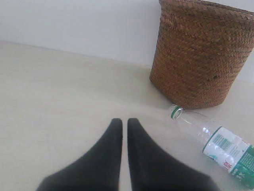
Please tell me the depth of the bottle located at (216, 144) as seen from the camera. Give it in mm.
356

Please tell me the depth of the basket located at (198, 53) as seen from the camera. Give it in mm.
411

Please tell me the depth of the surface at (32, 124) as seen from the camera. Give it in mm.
370

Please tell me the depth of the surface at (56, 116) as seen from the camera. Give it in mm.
399

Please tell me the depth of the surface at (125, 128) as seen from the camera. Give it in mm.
95

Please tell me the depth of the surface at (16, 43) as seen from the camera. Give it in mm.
649

